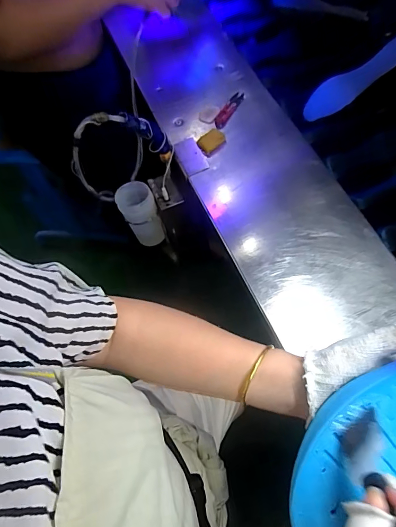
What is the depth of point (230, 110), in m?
0.743
